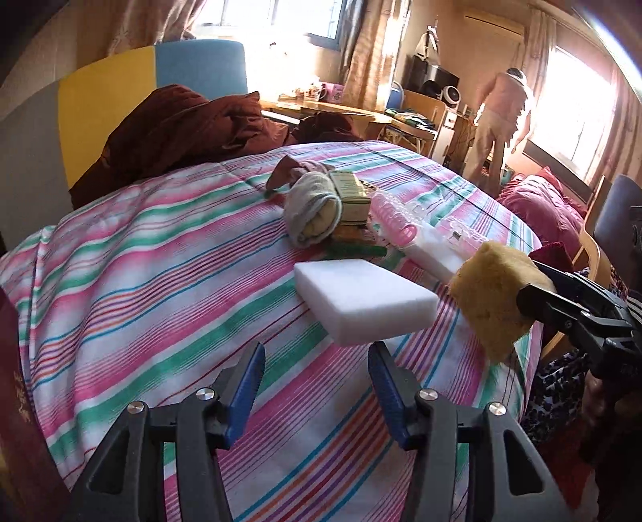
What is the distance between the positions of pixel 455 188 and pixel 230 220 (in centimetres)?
46.8

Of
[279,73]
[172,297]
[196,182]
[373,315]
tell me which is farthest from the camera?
[279,73]

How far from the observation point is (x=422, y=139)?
1.687 meters

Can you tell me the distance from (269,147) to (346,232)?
0.288 meters

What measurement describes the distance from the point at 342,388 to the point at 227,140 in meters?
0.387

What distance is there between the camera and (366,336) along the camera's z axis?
107 millimetres

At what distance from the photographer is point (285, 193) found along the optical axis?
1.005ft

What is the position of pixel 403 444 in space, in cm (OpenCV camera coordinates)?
(2.7, 5.1, 6.1)

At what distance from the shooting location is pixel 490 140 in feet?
4.586

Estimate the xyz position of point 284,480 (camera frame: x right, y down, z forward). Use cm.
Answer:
(-1.6, 10.3, 9.5)

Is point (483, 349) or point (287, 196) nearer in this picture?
point (483, 349)

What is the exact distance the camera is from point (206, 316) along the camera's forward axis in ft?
0.535

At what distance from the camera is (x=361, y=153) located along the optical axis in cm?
49.2

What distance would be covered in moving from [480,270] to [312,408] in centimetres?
14.7

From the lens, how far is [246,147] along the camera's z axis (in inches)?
14.39

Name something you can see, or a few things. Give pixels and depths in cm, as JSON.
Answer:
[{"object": "flat white foam block", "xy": [363, 299], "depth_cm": 11.2}, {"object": "person", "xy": [499, 125], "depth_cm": 125.9}]

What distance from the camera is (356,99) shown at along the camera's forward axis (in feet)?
4.250

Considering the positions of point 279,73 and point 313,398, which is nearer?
point 313,398
